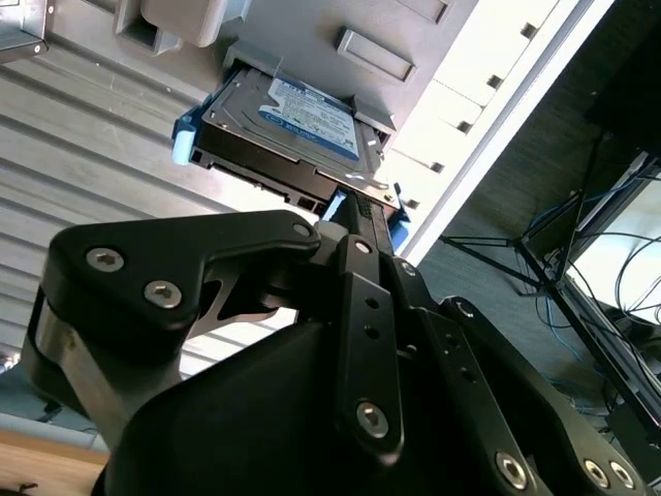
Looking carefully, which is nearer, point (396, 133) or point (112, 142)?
point (396, 133)

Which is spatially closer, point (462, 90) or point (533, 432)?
point (533, 432)

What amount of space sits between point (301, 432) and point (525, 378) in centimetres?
5.8

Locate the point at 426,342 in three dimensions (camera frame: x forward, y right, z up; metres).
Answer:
(0.090, 0.021, -0.021)

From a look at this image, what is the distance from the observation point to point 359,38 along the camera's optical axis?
28.2cm

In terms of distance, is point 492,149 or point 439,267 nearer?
point 492,149

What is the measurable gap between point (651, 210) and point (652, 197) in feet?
0.15

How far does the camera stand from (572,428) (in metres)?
0.08

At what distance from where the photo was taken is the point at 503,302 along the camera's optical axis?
4.977ft

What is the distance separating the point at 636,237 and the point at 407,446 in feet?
4.76

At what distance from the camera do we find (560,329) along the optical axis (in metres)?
1.59

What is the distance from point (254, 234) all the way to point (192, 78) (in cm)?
25.5

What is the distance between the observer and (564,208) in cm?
116.9

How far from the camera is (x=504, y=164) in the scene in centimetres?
120.2

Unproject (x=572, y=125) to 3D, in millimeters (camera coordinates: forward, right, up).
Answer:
(1138, 683, 337)

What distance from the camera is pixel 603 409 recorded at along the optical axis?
73.95 inches

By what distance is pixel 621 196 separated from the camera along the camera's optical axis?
3.705ft

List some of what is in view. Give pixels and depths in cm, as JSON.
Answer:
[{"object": "disk", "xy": [294, 128], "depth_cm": 21.2}]
